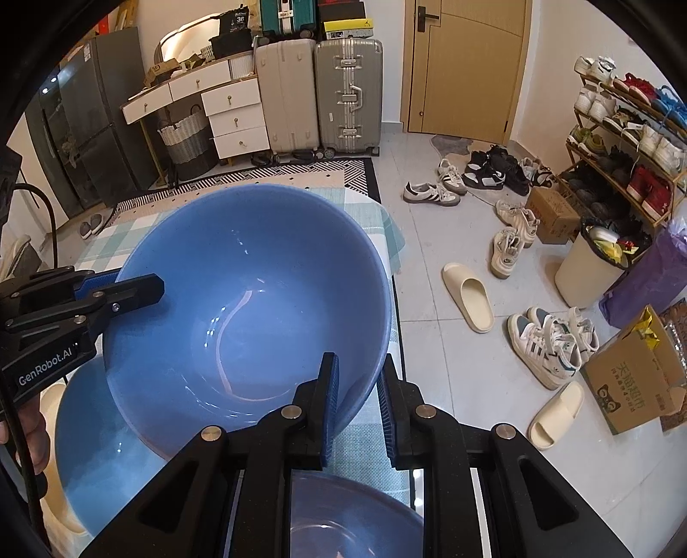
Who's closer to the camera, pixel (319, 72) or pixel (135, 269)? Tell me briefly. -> Pixel (135, 269) is closer.
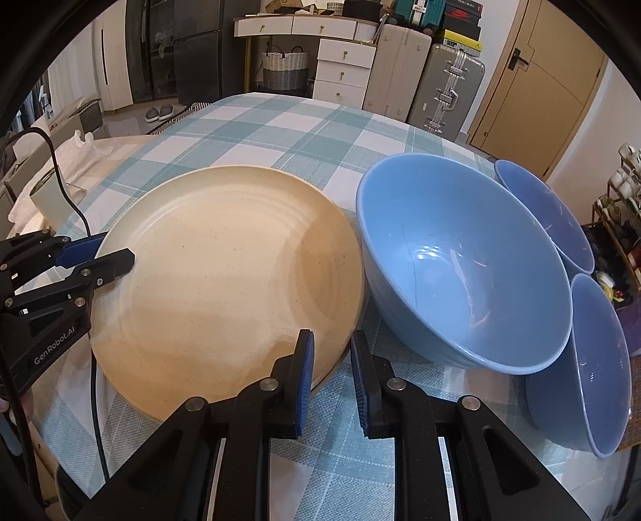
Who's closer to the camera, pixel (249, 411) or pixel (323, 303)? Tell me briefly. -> Pixel (249, 411) is closer.
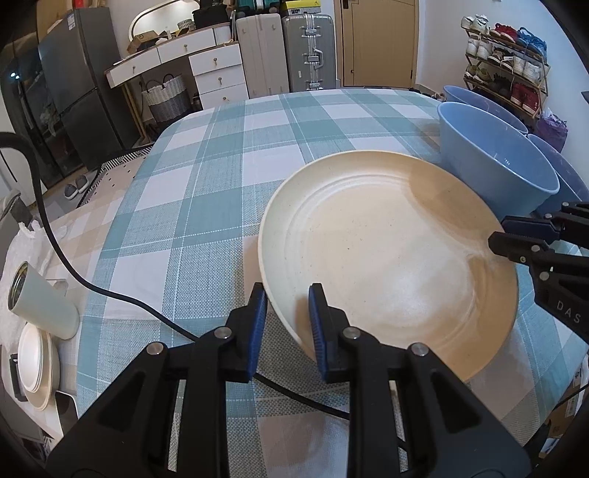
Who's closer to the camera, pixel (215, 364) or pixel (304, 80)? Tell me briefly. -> Pixel (215, 364) is closer.
